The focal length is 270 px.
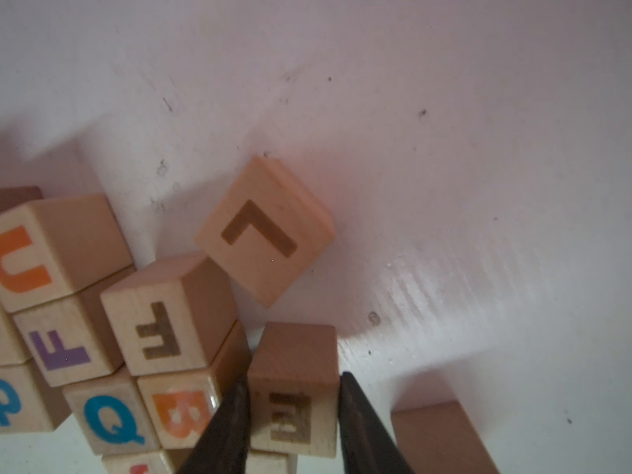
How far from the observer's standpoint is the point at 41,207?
0.261 ft

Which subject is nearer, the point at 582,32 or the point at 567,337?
the point at 582,32

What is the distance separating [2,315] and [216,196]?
8.4 cm

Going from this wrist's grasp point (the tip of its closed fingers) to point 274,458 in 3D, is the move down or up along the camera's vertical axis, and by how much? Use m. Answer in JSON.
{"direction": "down", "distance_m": 0.021}

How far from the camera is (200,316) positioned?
86mm

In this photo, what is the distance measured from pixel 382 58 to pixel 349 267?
69mm

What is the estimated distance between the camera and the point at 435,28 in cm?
8.7

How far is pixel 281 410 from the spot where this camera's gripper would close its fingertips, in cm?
1.2

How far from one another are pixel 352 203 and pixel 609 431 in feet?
0.450

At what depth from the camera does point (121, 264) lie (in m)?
0.102

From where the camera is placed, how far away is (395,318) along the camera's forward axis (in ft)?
0.360

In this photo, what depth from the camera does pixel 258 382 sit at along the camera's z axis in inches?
3.26

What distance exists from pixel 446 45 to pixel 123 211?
130 millimetres

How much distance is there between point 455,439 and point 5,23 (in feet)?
0.725

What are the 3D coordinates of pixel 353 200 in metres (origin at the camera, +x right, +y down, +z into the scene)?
(0.013, -0.013, 0.100)

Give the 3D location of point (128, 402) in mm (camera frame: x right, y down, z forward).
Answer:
(-66, 55, 90)

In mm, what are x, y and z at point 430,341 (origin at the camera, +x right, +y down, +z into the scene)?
(46, 39, 111)

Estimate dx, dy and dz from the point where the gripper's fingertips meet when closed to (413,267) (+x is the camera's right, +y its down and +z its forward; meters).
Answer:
(0.043, -0.040, 0.010)

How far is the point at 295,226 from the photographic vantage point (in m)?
0.074

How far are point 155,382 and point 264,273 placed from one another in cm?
5.4

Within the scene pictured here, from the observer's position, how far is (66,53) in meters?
0.092

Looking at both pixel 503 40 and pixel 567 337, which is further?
pixel 567 337

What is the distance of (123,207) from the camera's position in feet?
0.339

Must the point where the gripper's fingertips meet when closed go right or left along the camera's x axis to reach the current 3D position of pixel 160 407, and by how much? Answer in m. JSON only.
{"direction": "left", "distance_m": 0.049}

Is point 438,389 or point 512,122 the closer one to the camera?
point 512,122
